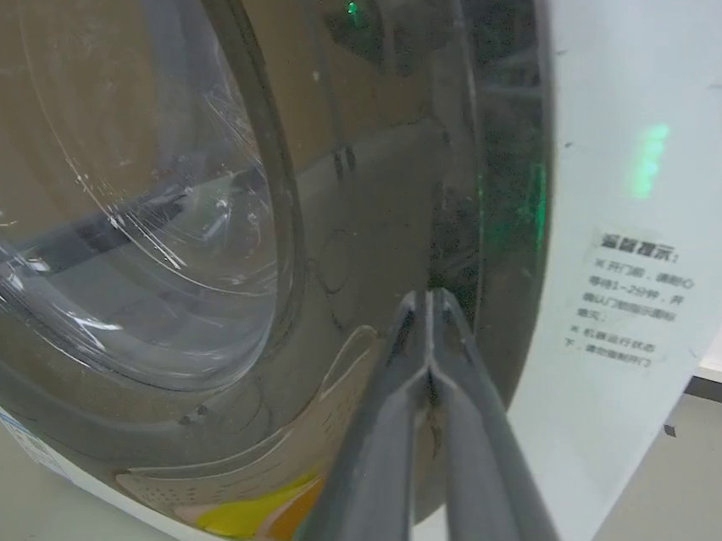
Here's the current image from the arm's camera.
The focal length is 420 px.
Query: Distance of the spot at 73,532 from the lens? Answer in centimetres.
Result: 51.6 centimetres
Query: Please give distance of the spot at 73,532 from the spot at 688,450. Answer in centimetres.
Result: 85.8 centimetres
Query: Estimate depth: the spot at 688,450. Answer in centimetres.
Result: 57.6 centimetres
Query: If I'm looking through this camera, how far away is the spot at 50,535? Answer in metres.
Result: 0.516 metres
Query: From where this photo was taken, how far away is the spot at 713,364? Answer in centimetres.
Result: 61.2 centimetres
